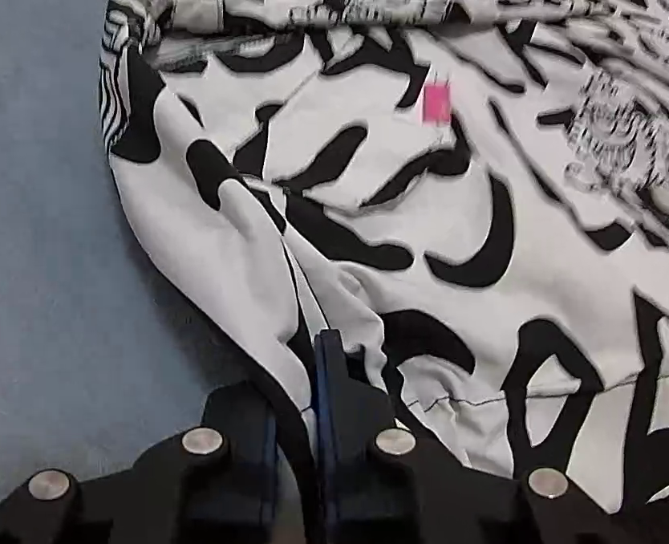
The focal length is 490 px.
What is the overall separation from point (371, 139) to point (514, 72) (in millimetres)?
131

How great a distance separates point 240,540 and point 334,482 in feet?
0.060

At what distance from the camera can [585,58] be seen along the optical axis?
26.3cm

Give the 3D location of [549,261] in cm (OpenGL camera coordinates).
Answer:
(8.2, 0.2, -17.6)

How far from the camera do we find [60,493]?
63 mm

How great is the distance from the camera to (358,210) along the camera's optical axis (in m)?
0.185

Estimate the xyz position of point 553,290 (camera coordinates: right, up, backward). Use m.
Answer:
(0.081, -0.008, -0.170)

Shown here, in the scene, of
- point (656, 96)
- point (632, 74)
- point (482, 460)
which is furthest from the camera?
point (632, 74)

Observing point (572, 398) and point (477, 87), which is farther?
point (477, 87)

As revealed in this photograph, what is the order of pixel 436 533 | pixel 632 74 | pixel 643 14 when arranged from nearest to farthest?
pixel 436 533 → pixel 632 74 → pixel 643 14

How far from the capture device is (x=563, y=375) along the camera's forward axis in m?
0.154

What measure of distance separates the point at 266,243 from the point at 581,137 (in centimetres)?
21.1

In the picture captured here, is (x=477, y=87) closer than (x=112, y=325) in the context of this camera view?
No

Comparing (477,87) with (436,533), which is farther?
(477,87)

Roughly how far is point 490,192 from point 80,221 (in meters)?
0.166

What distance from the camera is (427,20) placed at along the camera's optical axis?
0.275 m

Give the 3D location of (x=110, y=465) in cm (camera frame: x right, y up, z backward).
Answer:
(-6.7, -6.2, -13.3)

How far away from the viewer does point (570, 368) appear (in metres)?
0.155

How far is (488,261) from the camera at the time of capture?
177 millimetres

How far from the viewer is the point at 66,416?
0.137 meters

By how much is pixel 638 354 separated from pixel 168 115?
0.189 metres

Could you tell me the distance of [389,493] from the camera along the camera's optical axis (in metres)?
0.075

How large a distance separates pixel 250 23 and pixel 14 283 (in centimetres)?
18.8
